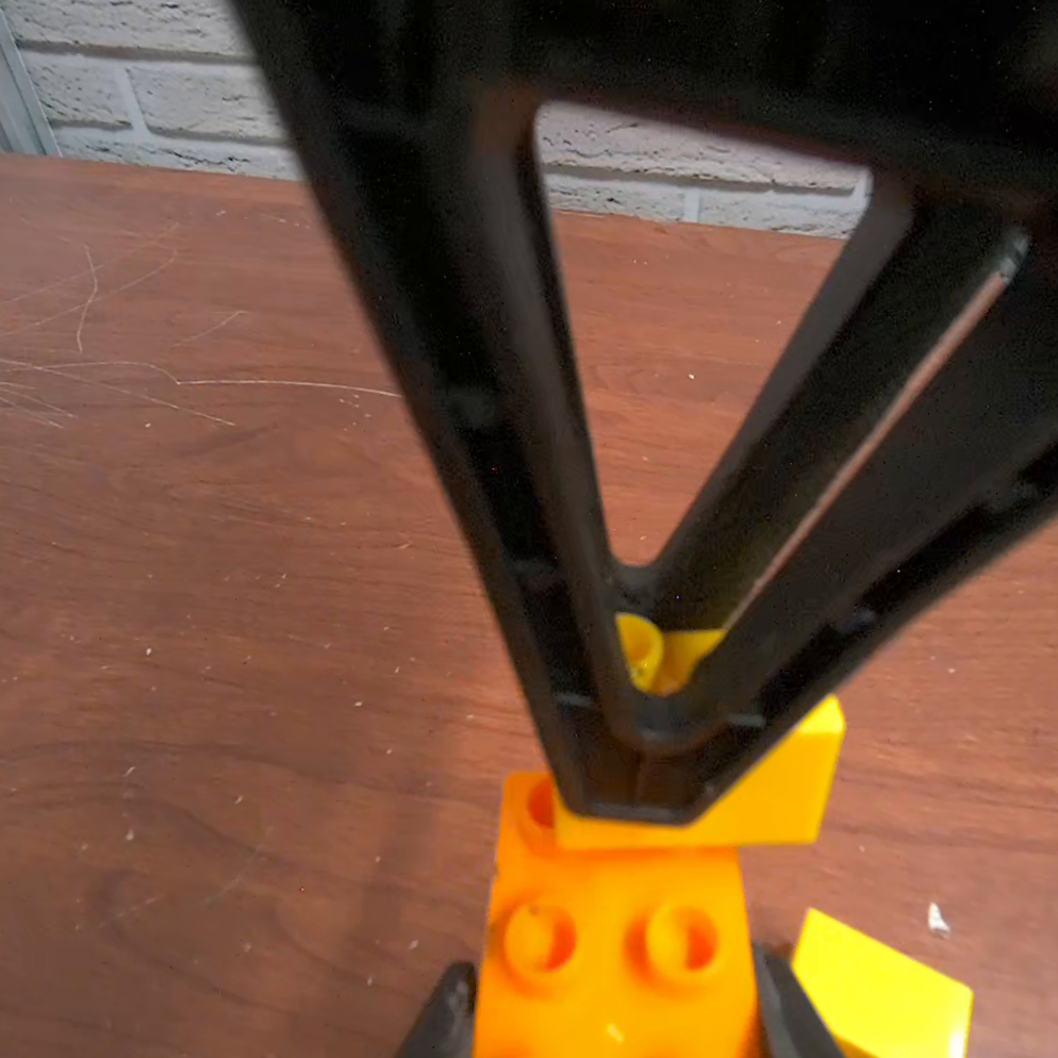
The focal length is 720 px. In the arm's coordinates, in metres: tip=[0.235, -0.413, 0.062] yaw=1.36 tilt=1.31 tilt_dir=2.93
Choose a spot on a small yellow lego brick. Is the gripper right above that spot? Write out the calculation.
Small yellow lego brick: at (894, 1010)
Where the gripper would land: (620, 981)
Gap right in the image ≈ 0.049 m
Gap up in the image ≈ 0.009 m (measured in the arm's xy plane; from this camera angle, the point appears below the landing spot)
Image right, in the arm's axes = (cos(yaw), sin(yaw)) = (cos(1.36), sin(1.36)) = (0.209, 0.978)
Image up, in the arm's axes = (-sin(yaw), cos(yaw)) = (-0.978, 0.209)
Move = gap right * image right + gap up * image up = 0.049 * (0.209, 0.978) + 0.009 * (-0.978, 0.209) = (0.001, 0.050) m
Goal = tip + move = (0.235, -0.413) + (0.001, 0.050) = (0.236, -0.363) m
Length of the move = sqrt(0.001^2 + 0.050^2) = 0.050 m
Lined up (within 0.02 m)? 0.050 >= 0.02, so no
